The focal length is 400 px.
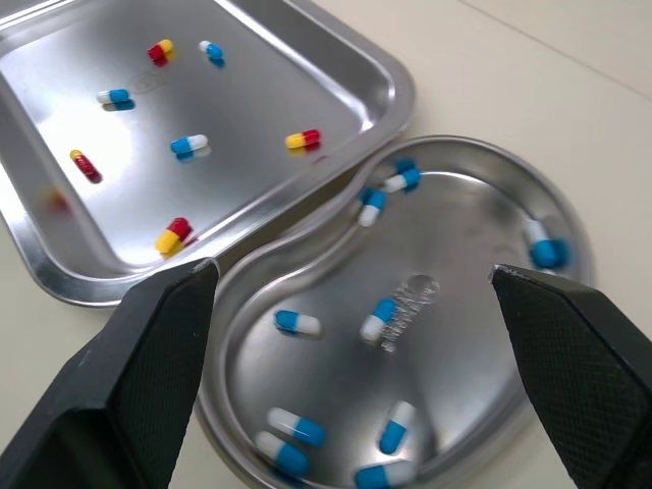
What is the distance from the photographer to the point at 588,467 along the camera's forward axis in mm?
67

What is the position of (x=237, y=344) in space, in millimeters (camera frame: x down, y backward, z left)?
(42, -171, 38)

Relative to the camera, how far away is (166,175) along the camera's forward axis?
8.91 inches

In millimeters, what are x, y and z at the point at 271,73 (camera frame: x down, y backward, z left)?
(-116, -268, 37)

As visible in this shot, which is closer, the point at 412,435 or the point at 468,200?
the point at 412,435

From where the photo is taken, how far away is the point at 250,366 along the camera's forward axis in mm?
168

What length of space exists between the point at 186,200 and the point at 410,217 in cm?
12.0

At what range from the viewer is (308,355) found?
170mm

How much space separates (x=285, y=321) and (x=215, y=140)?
12.7cm

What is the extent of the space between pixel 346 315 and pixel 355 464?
0.059 meters

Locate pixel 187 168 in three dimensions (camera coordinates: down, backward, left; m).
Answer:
(-0.045, -0.229, 0.079)

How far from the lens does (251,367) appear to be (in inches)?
6.62

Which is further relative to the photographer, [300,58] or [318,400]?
[300,58]

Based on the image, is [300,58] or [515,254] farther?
[300,58]

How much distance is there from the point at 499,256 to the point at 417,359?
6.6 cm

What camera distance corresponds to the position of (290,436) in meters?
0.151

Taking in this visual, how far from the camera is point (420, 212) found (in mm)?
204

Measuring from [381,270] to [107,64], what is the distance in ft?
0.804

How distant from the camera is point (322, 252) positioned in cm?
18.9

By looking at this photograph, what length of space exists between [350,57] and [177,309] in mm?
212

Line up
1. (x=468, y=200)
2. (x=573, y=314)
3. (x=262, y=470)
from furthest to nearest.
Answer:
(x=468, y=200) > (x=262, y=470) > (x=573, y=314)

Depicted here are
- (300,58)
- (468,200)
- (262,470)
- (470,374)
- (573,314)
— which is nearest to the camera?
(573,314)

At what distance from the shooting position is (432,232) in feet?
0.650
